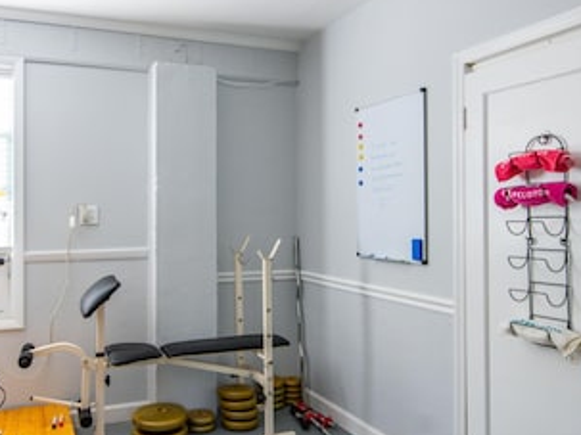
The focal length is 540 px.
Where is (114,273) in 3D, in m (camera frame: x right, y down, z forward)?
(-1.16, 0.36, 3.42)

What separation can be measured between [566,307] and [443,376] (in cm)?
75

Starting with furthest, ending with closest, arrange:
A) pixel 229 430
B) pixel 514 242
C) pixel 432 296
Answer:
pixel 229 430
pixel 432 296
pixel 514 242

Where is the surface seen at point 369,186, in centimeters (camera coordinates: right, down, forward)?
(43, -18, 317)

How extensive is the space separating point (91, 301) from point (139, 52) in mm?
1670

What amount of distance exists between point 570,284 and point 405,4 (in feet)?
5.32

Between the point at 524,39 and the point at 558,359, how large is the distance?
4.10 ft

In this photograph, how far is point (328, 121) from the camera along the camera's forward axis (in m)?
3.59

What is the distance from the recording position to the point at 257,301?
3842 millimetres

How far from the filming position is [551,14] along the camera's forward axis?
217cm

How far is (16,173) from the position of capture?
3.13m

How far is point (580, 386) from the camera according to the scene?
2.12 m

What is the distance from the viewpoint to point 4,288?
3.19 metres

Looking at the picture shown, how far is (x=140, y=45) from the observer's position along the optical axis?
348cm

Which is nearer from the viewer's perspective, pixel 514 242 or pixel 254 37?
pixel 514 242

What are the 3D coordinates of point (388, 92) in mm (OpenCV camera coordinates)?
(518, -682, 3032)

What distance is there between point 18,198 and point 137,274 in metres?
0.88

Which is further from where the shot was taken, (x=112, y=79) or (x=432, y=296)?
(x=112, y=79)

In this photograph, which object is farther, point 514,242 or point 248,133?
point 248,133

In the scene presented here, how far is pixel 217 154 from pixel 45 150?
113cm

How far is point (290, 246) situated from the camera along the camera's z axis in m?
3.97

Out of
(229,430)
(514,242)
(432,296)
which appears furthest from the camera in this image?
(229,430)

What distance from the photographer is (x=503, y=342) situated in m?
2.41
